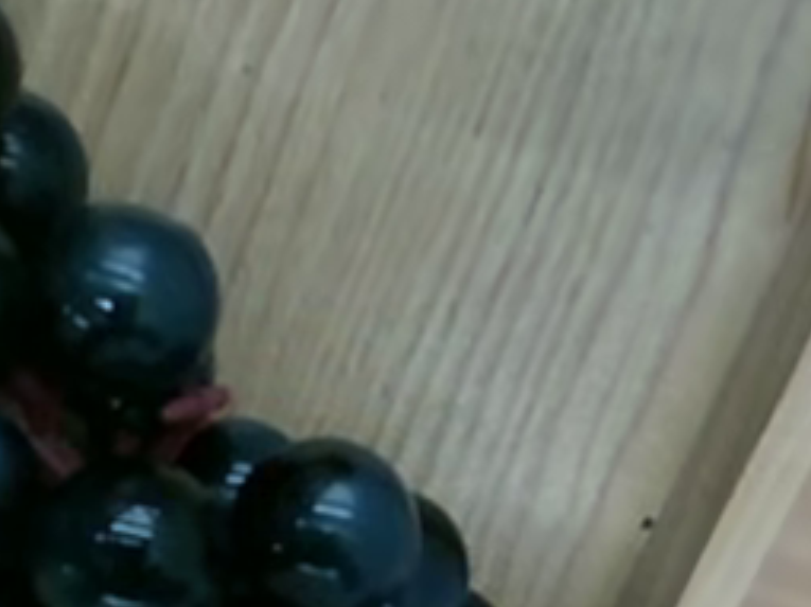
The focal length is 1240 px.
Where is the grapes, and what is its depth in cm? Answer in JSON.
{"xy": [109, 548], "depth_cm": 12.4}
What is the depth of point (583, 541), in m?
0.177
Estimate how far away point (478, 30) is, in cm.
15.3
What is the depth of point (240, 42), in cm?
15.2
